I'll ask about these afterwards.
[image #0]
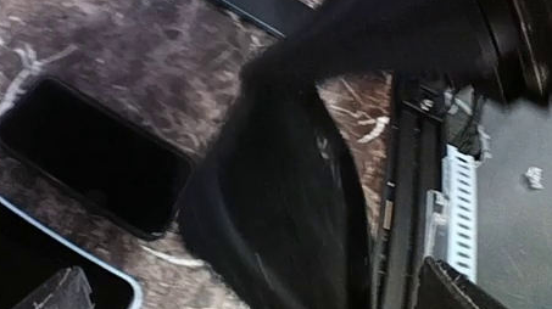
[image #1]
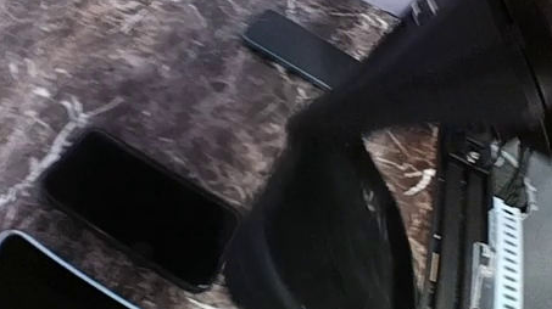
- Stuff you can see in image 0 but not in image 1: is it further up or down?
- Down
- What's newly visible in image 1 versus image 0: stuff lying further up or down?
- Up
